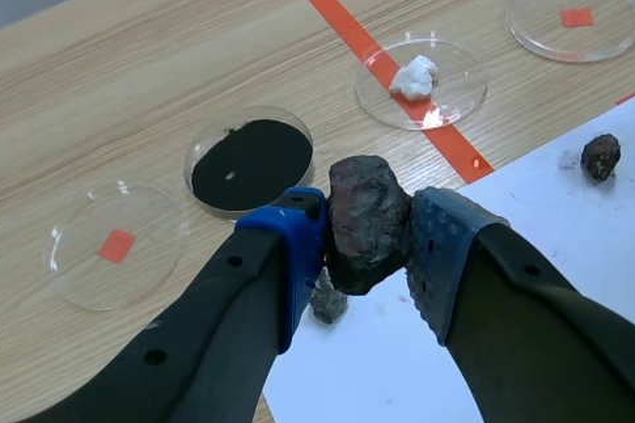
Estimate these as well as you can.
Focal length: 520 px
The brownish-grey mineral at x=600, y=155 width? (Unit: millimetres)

22mm

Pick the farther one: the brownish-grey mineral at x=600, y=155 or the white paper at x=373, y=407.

The brownish-grey mineral

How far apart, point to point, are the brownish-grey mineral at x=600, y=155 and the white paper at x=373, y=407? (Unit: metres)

0.187m

